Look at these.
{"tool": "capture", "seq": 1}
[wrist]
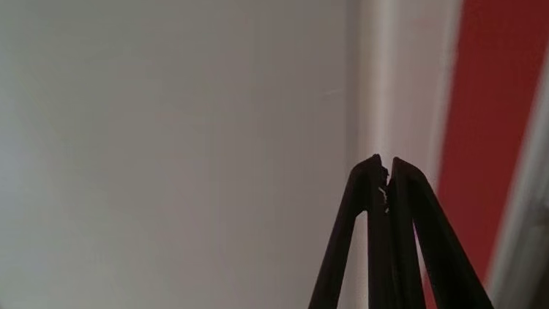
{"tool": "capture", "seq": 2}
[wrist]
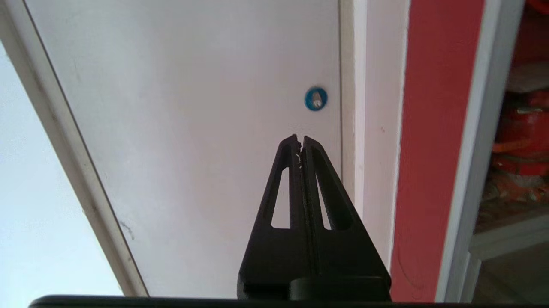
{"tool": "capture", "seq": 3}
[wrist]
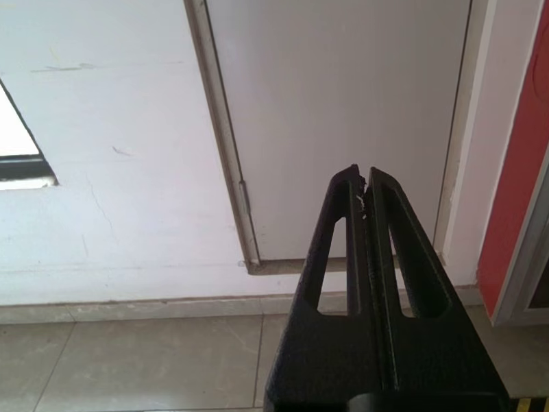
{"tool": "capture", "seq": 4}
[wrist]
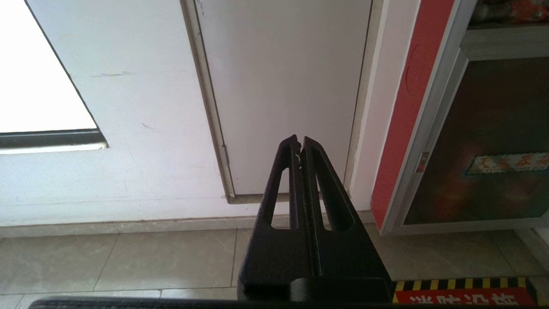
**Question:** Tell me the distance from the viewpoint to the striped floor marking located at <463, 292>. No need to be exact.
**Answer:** 1069 mm.

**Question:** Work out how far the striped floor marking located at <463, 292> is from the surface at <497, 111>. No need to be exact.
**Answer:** 733 mm.

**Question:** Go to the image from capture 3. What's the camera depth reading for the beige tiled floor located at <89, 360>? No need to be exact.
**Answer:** 1327 mm.

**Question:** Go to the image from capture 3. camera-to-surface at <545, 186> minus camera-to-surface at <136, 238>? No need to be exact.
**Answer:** -431 mm.

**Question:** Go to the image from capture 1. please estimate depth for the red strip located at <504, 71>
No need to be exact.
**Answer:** 519 mm.

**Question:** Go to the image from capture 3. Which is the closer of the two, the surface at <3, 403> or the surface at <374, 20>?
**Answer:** The surface at <374, 20>.

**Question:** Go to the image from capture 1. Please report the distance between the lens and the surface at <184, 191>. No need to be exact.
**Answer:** 607 mm.

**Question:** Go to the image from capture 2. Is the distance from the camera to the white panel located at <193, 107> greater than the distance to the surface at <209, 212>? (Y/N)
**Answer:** N.

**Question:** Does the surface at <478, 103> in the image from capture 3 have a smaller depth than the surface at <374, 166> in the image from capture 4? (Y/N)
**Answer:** Y.

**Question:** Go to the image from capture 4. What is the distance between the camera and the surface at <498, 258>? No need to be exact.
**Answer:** 1146 mm.

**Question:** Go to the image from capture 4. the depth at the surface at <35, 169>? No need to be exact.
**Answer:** 1113 mm.

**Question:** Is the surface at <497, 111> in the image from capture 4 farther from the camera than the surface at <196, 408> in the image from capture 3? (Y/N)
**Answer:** N.

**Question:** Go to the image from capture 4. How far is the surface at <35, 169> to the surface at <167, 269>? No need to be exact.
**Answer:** 668 mm.

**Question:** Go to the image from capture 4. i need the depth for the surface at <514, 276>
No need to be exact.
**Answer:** 1096 mm.

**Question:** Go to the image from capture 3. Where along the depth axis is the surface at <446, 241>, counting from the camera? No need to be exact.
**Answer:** 1148 mm.

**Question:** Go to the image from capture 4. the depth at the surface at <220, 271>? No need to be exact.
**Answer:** 1176 mm.

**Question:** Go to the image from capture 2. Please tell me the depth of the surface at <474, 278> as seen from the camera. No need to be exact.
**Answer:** 551 mm.

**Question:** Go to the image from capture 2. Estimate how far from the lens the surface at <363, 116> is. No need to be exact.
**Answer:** 576 mm.

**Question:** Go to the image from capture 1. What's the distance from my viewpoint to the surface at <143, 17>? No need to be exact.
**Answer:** 496 mm.

